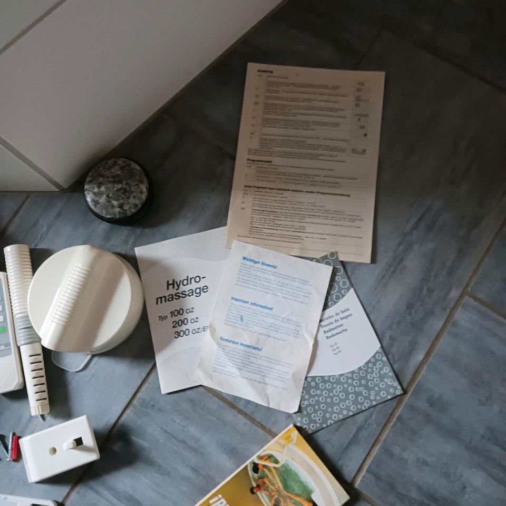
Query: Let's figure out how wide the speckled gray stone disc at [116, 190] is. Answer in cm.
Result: It measures about 9.2 cm.
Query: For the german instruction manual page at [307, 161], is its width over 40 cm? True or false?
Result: False
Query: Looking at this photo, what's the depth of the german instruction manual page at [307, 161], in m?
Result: Maybe 1.153 m.
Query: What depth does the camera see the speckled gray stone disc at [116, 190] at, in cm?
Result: 110.4 cm, roughly.
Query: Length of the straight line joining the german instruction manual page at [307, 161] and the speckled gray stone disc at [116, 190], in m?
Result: It comes to 0.290 m.
